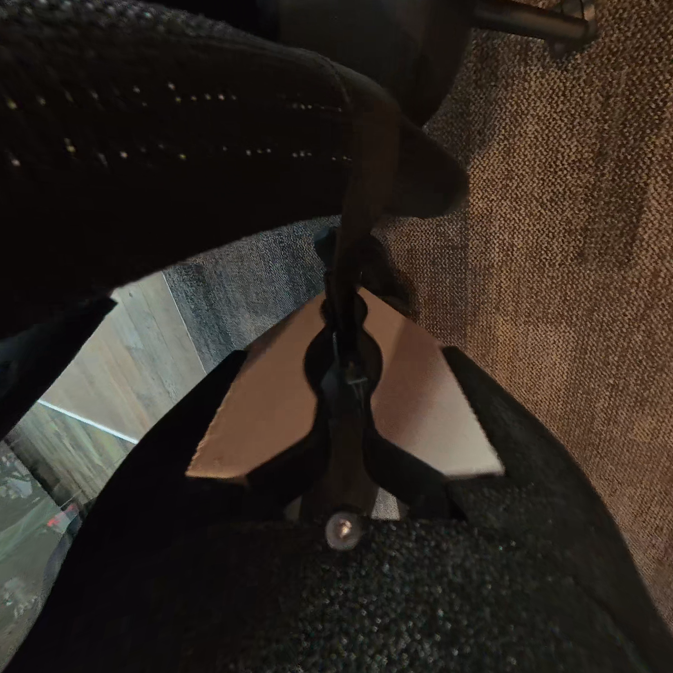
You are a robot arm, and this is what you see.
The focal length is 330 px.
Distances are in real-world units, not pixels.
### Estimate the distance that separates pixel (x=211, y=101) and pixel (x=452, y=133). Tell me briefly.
The distance of pixel (x=211, y=101) from pixel (x=452, y=133) is about 58.3 cm.

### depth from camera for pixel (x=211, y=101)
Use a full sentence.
Seen from the camera, pixel (x=211, y=101) lies at a depth of 8.9 cm.

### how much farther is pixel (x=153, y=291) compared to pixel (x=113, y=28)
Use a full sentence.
Along the viewing axis, pixel (x=153, y=291) lies beyond pixel (x=113, y=28) by 112.2 cm.

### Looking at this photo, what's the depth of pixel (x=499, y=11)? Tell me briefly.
Judging by eye, pixel (x=499, y=11) is 35.0 cm from the camera.

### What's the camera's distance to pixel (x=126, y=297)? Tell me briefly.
The distance between the lens and pixel (x=126, y=297) is 129.9 cm.

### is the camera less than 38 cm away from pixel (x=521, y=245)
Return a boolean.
False

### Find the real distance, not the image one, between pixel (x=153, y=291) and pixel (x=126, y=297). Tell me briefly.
From pixel (x=153, y=291) to pixel (x=126, y=297) it is 19.4 cm.

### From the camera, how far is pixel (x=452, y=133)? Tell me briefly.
Pixel (x=452, y=133) sits 54.1 cm from the camera.

